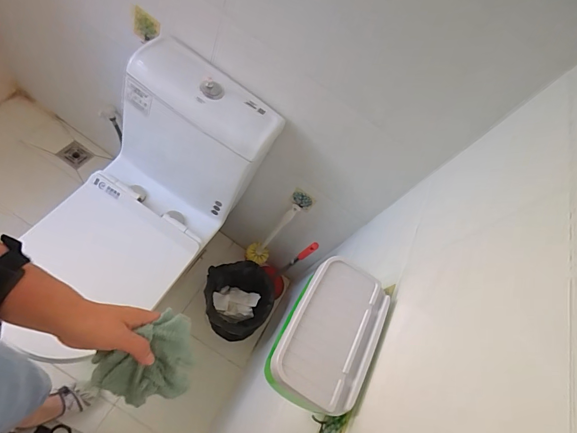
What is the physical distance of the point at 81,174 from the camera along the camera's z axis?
1.460m

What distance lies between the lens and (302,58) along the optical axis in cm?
79.3

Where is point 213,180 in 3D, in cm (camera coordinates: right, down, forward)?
(-20.7, -10.0, 97.8)

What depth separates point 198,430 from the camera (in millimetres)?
1186

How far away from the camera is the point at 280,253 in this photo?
57.15 inches

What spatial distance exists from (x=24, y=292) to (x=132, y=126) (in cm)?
72.1

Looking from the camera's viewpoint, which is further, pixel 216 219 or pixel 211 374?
pixel 211 374

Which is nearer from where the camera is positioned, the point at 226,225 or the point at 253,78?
the point at 253,78

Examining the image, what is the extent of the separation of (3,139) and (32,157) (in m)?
0.119

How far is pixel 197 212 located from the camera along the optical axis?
1102 mm

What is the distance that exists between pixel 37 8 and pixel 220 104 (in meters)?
0.730

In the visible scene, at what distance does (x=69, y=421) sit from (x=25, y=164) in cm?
97.6

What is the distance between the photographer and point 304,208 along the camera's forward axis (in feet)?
3.797

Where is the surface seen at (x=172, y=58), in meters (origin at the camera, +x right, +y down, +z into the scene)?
(-0.288, -0.392, 0.877)

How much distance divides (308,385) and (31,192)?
4.681 feet

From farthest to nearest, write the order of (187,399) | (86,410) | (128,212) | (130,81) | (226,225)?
(226,225), (187,399), (86,410), (128,212), (130,81)

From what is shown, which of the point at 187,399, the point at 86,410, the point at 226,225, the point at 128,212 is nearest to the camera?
the point at 128,212

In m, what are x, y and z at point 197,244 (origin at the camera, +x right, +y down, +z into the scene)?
(-0.262, 0.081, 1.020)

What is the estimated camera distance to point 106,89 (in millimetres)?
1181

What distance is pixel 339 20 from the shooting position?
61.8 centimetres

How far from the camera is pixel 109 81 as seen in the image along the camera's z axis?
3.740 feet

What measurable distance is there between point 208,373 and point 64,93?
1195mm

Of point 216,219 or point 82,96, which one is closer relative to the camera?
point 216,219
